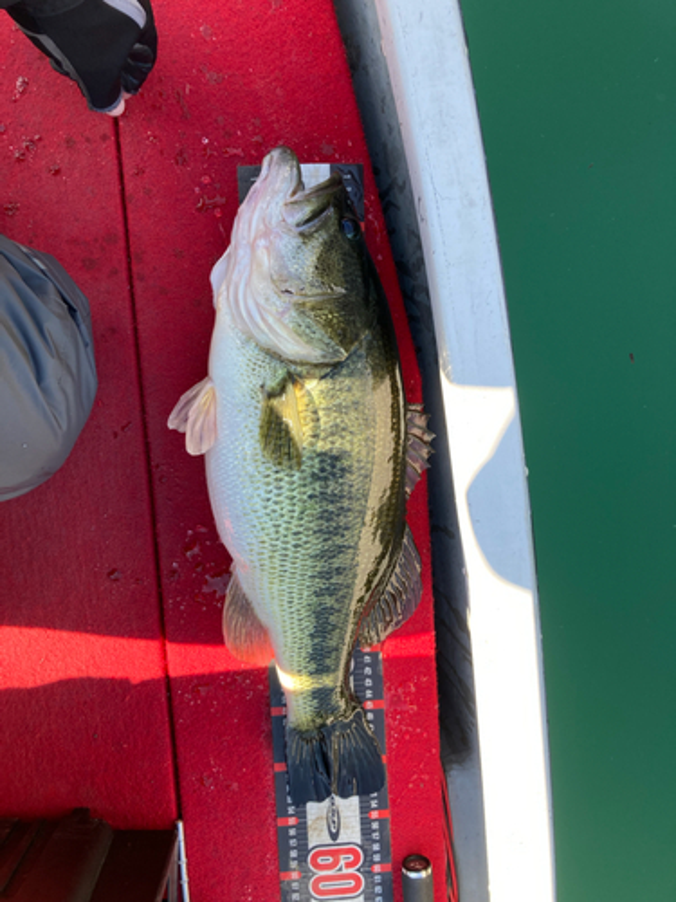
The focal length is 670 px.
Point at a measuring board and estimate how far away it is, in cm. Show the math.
Position in the image: (314, 179)
Endpoints: (238, 175), (363, 183)
Span in the image = √((363 − 238)² + (183 − 175)²) = 125 px
Physical span ≈ 10.5 cm
Distance = focal length × physical span ÷ span in the image = 670 × 10.5 ÷ 125 = 56.3 cm
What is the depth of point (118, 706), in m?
0.594
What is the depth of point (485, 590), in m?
0.501
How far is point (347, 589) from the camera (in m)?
0.518
